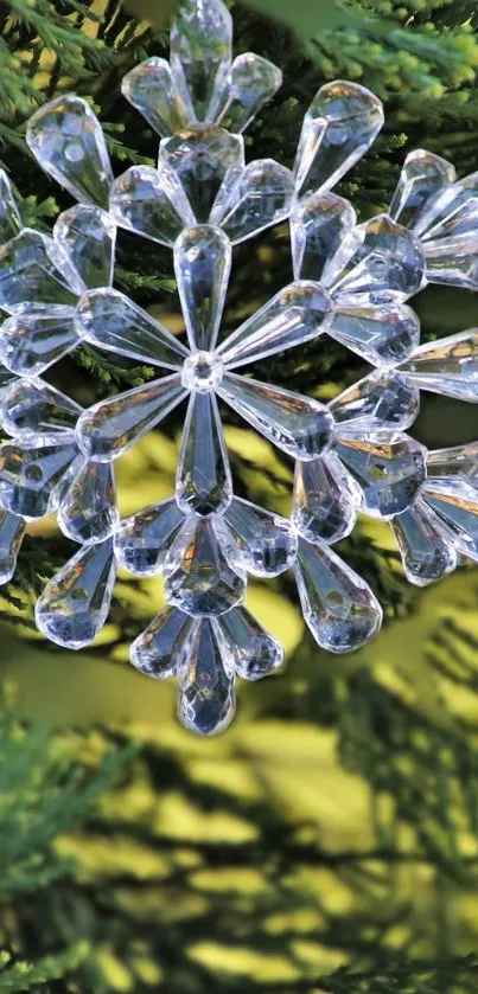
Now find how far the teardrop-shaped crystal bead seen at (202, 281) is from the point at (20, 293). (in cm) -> 3.3 cm.
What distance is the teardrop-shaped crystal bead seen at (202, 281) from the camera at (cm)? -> 25.1 cm.
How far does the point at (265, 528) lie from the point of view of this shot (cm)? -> 27.8 cm.
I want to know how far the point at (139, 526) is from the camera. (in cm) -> 27.7 cm.
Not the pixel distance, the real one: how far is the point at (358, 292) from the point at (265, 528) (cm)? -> 4.4 cm.
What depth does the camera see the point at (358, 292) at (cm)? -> 26.1 cm.
